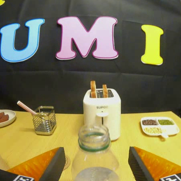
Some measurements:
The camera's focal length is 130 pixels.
The vector from point (156, 68) to the bottle located at (95, 169) has a length of 0.750m.
Out of the bottle located at (95, 169) and point (116, 39), closest to the camera is the bottle located at (95, 169).
In the depth comparison of point (156, 68) and point (90, 143), the closer one is point (90, 143).
Going straight from point (57, 64) to point (31, 138) covers 0.454m.
Point (49, 77) and point (90, 143) sit about 0.646m from each other.
